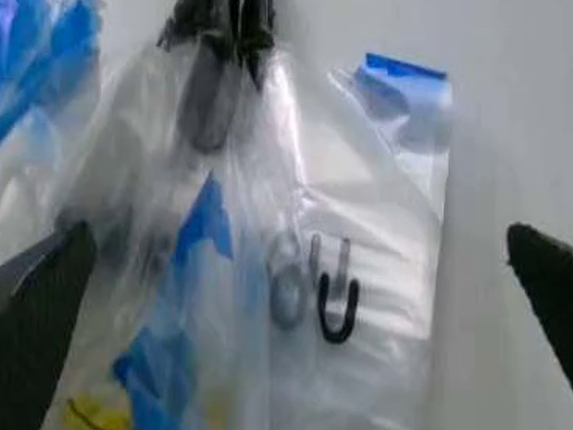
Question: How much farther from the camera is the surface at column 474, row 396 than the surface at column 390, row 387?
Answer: 0.044 m

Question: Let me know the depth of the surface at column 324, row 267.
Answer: 0.295 m

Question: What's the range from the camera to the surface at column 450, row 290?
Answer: 0.324 m

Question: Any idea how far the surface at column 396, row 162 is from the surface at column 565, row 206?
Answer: 0.100 m

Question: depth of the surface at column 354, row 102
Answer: 0.334 m

